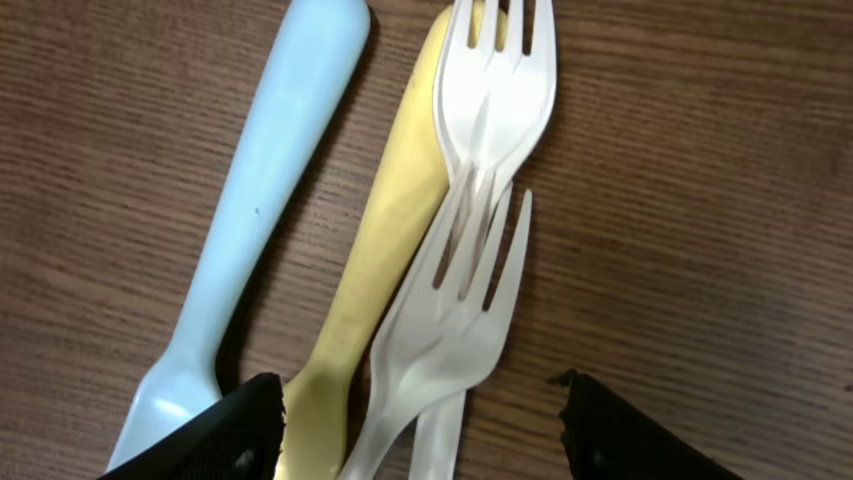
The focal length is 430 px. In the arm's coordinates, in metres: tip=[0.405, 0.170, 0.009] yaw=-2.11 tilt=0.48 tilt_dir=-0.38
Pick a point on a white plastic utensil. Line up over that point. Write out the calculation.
White plastic utensil: pixel (440, 340)
Spot straight below the gripper: (427, 376)
Error right in the picture ≈ 0.003 m
Error up in the picture ≈ 0.009 m
Picture right, in the arm's axes = (cos(yaw), sin(yaw)) = (cos(-2.11), sin(-2.11)) = (-0.513, -0.858)
Picture up, in the arm's axes = (-sin(yaw), cos(yaw)) = (0.858, -0.513)
Move = error right × picture right + error up × picture up = 0.003 × (-0.513, -0.858) + 0.009 × (0.858, -0.513) = (0.006, -0.007) m
New position = tip + move = (0.405, 0.170) + (0.006, -0.007) = (0.411, 0.163) m
Length of the move = √(0.006² + (-0.007)²) = 0.009 m
Lined up to begin with (within 0.02 m)? 0.009 < 0.02, so yes
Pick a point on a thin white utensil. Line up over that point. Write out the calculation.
Thin white utensil: pixel (496, 86)
Spot straight below the gripper: (427, 376)
Error right in the picture ≈ 0.016 m
Error up in the picture ≈ 0.070 m
Picture right, in the arm's axes = (cos(yaw), sin(yaw)) = (cos(-2.11), sin(-2.11)) = (-0.513, -0.858)
Picture up, in the arm's axes = (-sin(yaw), cos(yaw)) = (0.858, -0.513)
Move = error right × picture right + error up × picture up = 0.016 × (-0.513, -0.858) + 0.070 × (0.858, -0.513) = (0.052, -0.050) m
New position = tip + move = (0.405, 0.170) + (0.052, -0.050) = (0.457, 0.120) m
Length of the move = √(0.052² + (-0.050)²) = 0.072 m
Lined up to begin with (within 0.02 m)? 0.072 ≥ 0.02, so no
